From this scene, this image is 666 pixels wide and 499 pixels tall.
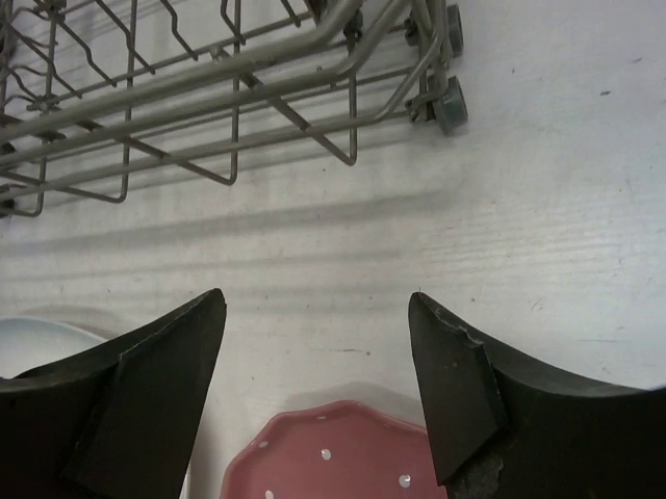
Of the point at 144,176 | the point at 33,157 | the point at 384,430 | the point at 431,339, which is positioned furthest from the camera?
the point at 144,176

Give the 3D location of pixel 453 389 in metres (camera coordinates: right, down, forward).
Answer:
(0.029, 0.032, 0.098)

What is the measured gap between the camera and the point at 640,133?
0.213 metres

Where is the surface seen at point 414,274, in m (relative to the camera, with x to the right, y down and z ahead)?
(0.050, 0.012, 0.254)

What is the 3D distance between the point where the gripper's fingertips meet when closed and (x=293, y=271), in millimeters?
141

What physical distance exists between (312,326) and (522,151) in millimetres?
171

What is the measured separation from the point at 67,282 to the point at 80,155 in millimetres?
126

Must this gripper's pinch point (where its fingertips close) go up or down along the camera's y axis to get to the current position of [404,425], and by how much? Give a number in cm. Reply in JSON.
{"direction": "down", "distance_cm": 7.7}

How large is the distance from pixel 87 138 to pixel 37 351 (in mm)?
299

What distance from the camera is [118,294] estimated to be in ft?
1.178

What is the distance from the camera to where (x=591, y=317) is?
21.3cm

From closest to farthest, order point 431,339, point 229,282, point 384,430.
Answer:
1. point 431,339
2. point 384,430
3. point 229,282

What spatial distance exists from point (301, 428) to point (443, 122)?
0.675ft

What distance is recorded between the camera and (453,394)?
0.098m

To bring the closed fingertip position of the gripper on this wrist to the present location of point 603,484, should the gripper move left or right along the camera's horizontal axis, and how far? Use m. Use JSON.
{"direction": "right", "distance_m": 0.040}

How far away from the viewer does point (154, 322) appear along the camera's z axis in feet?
0.345

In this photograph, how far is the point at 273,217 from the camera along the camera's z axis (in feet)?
0.991

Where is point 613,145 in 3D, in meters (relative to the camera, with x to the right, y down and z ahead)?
(0.151, -0.060, 0.218)

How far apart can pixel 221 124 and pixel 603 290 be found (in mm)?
289

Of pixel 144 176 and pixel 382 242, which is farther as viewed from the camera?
pixel 144 176

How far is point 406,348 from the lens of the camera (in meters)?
0.251

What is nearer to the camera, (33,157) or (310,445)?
(33,157)

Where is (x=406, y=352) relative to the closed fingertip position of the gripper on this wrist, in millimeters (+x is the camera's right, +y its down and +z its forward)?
(51, 43, 101)

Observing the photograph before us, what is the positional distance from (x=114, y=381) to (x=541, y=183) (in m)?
0.231

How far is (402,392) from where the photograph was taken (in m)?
0.248

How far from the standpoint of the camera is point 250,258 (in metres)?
0.306
